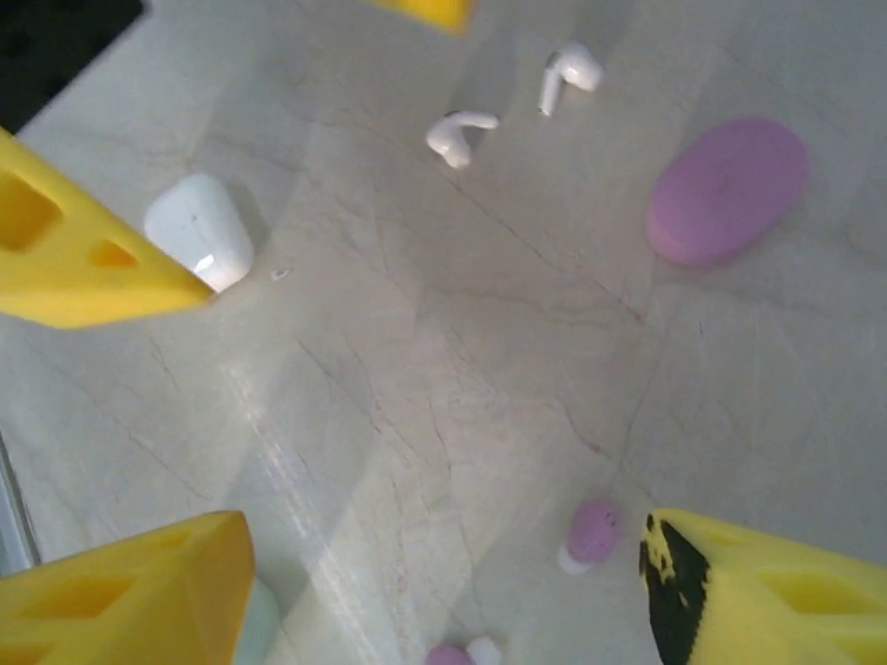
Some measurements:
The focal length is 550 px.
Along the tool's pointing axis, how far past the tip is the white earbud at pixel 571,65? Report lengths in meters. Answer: 0.194
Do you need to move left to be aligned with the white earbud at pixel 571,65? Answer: no
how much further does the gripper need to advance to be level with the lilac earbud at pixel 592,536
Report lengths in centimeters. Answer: 7.8
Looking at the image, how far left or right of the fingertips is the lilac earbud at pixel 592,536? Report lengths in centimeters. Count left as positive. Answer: -5.5
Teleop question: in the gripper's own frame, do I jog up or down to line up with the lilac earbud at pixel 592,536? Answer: down
